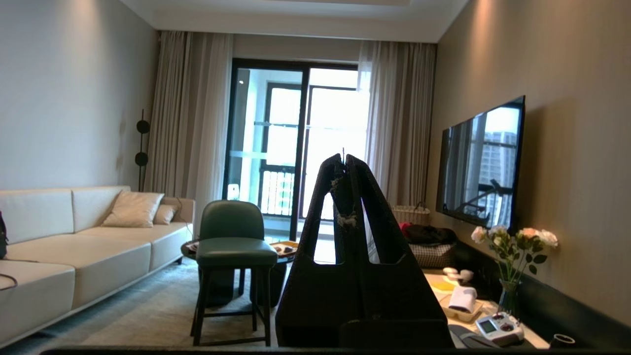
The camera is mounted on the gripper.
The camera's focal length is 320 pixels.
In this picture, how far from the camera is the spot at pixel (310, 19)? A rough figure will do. 143 inches
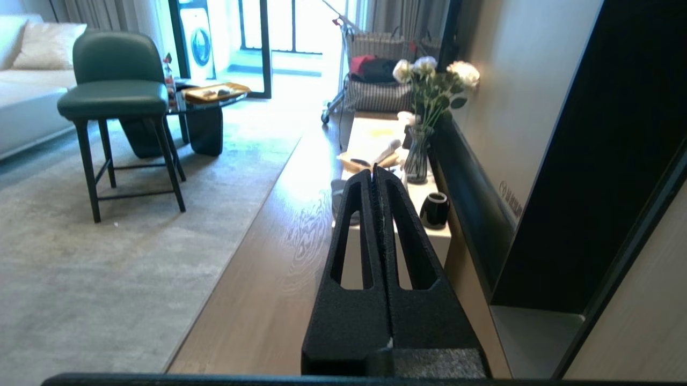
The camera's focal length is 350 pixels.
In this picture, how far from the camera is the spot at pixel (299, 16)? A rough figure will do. 156 inches
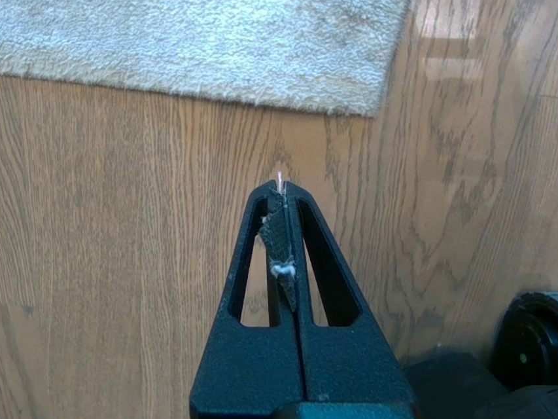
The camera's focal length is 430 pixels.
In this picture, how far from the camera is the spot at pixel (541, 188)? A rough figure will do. 19 inches
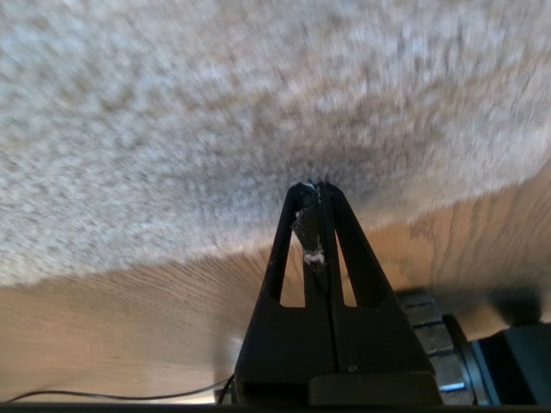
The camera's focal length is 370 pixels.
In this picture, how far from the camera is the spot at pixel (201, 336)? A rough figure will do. 16 inches
